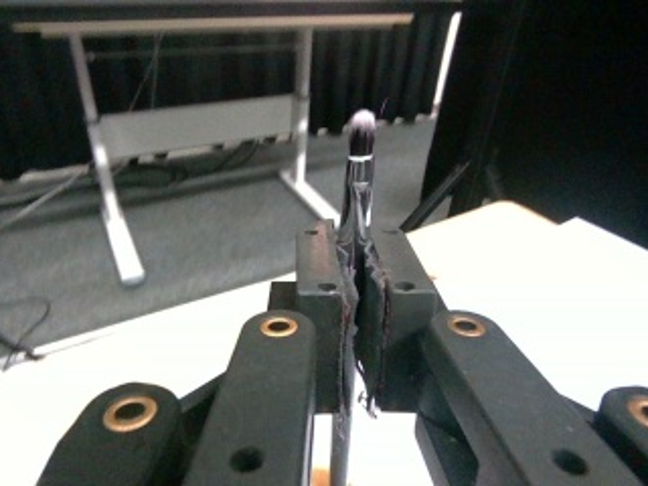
> Guess how far the makeup brush at column 359, row 167 is from the lens. A rough figure will do.
Maybe 0.1m.
> Checking: how far is the point at column 154, row 173 from my camera right now? A rough figure will do.
Looks like 1.9m.
> camera to the point at column 638, row 235 distance pls
A rough figure will do.
Roughly 1.1m from the viewpoint.
